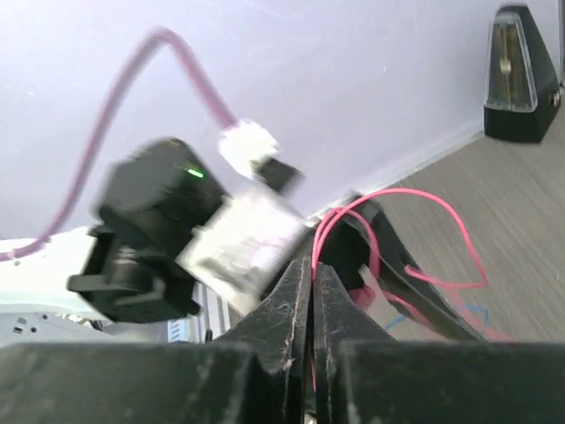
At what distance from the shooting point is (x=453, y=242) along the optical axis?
629mm

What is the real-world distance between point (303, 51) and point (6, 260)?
467 mm

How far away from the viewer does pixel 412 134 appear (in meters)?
0.784

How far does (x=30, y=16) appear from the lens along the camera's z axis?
561 mm

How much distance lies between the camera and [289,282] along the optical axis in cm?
11.9

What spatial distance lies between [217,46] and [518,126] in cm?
46.8

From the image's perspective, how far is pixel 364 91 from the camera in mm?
709

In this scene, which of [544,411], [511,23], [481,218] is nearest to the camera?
[544,411]

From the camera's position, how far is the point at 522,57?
57.8 centimetres

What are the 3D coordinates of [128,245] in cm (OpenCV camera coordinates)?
(-9.9, 2.2, 29.3)

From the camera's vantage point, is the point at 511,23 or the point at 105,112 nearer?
the point at 511,23

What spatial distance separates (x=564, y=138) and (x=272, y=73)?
1.498 ft

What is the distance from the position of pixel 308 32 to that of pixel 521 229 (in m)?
0.411

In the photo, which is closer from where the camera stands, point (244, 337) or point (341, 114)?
point (244, 337)

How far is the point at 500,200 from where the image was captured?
0.629m

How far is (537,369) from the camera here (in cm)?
3.2

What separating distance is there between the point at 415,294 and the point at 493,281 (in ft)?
1.251

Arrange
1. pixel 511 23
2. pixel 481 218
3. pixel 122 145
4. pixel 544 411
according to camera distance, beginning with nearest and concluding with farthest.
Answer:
1. pixel 544 411
2. pixel 511 23
3. pixel 481 218
4. pixel 122 145

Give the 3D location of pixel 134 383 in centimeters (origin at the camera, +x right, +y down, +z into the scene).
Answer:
(-1.1, 1.3, 3.4)

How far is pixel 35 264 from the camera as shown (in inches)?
13.77

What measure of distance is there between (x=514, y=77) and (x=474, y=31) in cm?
11.5

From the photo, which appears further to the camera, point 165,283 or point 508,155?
point 508,155

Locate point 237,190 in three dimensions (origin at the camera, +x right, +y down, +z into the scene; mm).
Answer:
(-80, -38, 803)
